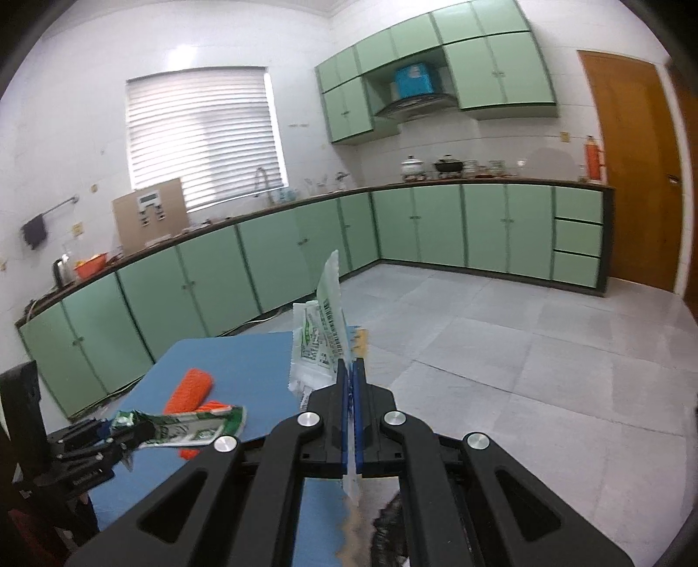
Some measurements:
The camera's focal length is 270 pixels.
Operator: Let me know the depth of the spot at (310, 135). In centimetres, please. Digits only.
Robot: 246.3
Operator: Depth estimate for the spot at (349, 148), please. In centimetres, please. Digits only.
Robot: 285.2
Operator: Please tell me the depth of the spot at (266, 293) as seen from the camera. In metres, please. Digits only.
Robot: 1.889
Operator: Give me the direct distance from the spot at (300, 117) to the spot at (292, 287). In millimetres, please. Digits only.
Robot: 1847
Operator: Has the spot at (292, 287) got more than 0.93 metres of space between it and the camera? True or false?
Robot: true
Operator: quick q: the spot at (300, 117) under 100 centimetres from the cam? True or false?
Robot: false
